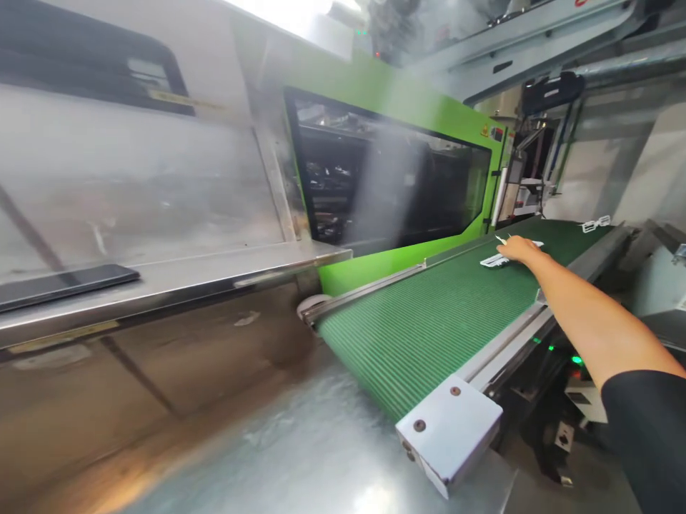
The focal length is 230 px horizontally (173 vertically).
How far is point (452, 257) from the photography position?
24.41 inches

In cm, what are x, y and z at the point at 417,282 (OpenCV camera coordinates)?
(17.9, 8.5, 53.7)

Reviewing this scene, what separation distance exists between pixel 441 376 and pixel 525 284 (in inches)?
14.11

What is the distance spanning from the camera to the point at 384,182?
1.024 meters

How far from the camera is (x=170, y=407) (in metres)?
0.576

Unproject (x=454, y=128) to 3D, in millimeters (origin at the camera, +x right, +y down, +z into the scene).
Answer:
(381, -610, 726)

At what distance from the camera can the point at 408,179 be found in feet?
3.184

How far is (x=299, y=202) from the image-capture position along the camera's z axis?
526 millimetres

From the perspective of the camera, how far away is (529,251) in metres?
0.371

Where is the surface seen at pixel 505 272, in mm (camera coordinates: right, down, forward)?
(416, 54, 502)

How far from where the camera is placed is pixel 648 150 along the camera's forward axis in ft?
4.320

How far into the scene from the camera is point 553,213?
87.64 inches

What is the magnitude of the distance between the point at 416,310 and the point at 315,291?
0.919 ft

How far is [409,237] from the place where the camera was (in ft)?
3.663

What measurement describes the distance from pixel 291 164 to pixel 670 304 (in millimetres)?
899

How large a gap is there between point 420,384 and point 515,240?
424mm
